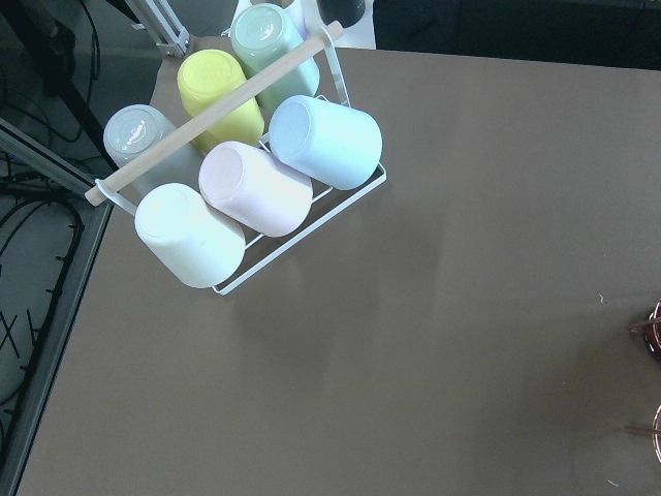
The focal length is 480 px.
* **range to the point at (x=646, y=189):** 483 millimeters
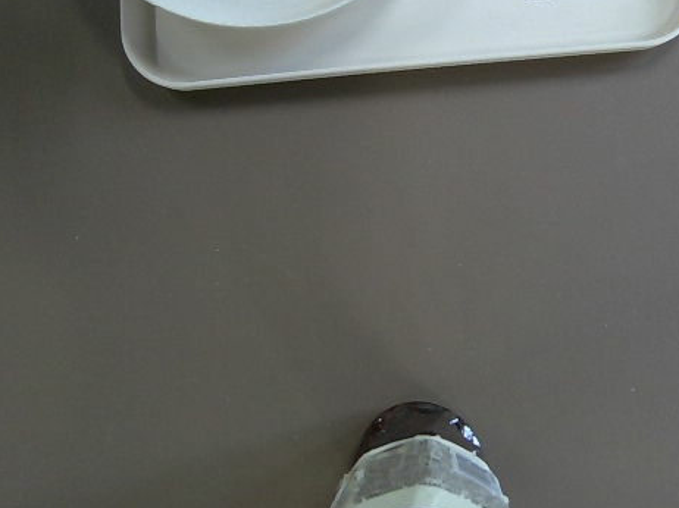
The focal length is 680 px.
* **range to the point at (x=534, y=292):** 347 millimeters
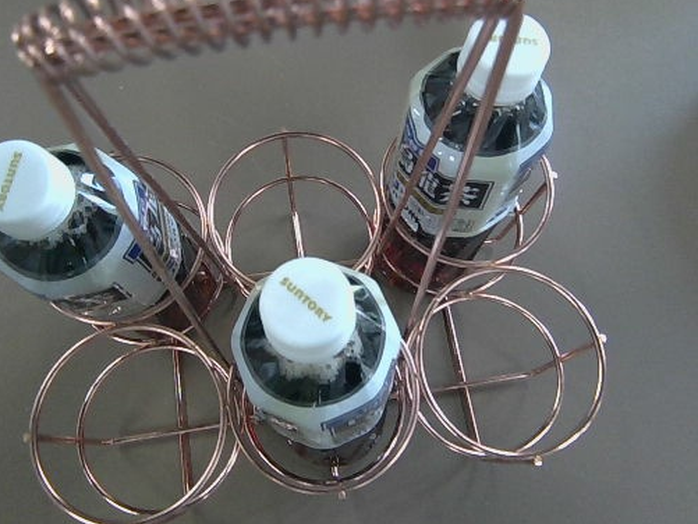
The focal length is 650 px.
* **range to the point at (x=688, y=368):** 427 millimeters
